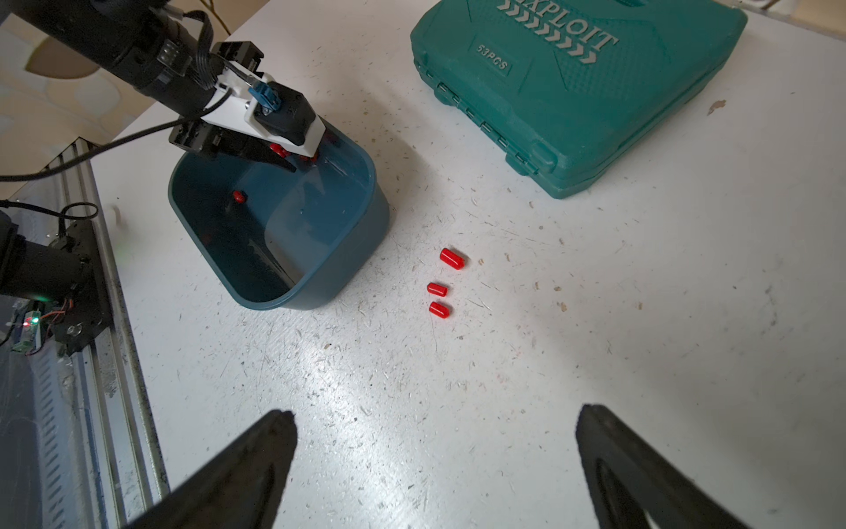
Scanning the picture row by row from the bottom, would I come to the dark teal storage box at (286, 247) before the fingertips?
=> Nope.
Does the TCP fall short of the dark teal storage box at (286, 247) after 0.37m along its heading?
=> Nope.
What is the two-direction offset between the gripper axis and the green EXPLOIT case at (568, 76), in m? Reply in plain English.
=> Pointing the fingers straight at the green EXPLOIT case calls for a shift of 0.115m to the right and 0.105m up.
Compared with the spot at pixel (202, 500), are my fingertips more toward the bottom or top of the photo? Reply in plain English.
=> The fingertips are nearer the top of the photo than the spot at pixel (202, 500).
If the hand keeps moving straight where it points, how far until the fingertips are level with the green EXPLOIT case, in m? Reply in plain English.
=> The green EXPLOIT case lies ahead of the gripper tips, along the gripper axis, by 0.226m.
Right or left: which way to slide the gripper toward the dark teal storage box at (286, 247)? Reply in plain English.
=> The dark teal storage box at (286, 247) lies to the gripper's left.
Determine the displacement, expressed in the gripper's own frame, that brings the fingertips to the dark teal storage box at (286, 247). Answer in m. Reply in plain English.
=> The hand-frame displacement from the fingertips to the dark teal storage box at (286, 247) is 0.164m to the left, 0.050m down and 0.241m forward.
